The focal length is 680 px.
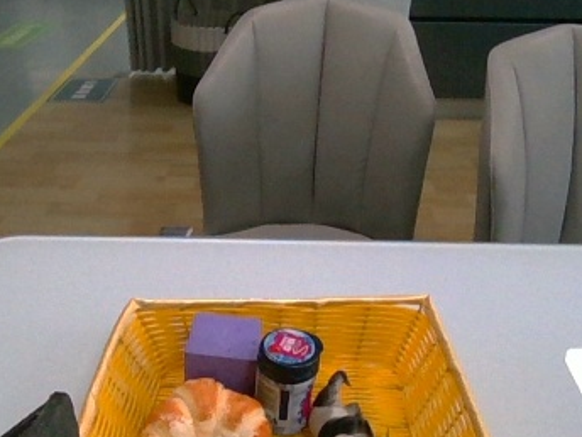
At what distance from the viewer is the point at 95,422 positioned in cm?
46.4

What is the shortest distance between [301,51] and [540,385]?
2.404 feet

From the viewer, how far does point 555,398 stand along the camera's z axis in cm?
59.4

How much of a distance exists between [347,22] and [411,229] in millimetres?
364

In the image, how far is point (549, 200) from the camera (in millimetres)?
1063

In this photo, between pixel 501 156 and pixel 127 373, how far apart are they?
0.687 meters

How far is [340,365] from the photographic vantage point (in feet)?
1.987

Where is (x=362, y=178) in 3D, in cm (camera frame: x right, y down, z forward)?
(12.7, -6.8, 121.1)

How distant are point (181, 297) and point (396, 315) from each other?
0.253 metres

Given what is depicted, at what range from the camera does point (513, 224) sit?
1029mm

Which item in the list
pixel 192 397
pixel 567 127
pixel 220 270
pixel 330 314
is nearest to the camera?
pixel 192 397

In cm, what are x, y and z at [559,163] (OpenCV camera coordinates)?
(41.4, -8.3, 105.8)

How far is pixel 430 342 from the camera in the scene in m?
0.567

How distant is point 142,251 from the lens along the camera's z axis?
2.709 feet

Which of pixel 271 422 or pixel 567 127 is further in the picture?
pixel 567 127

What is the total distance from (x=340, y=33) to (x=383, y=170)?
23.6cm

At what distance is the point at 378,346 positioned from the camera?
1.995 ft

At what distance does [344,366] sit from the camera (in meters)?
0.603

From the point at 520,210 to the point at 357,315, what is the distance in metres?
0.533

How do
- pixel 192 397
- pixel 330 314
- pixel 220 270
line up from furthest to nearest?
pixel 220 270, pixel 330 314, pixel 192 397

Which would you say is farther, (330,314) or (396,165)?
(396,165)

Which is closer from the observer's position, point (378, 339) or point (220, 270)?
point (378, 339)

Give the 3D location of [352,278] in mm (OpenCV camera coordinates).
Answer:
(71, 70, 776)
